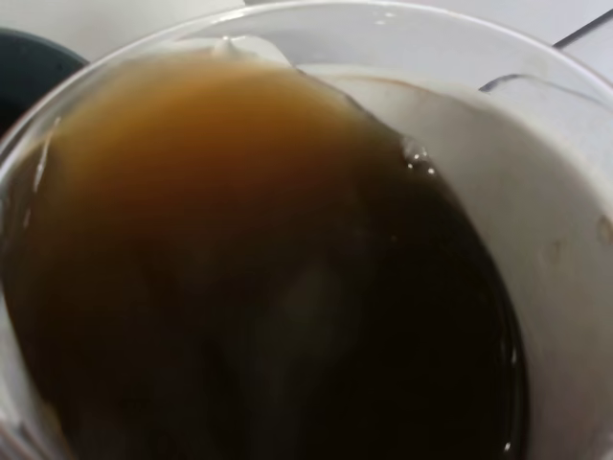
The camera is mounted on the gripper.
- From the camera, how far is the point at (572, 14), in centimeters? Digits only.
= 31.9
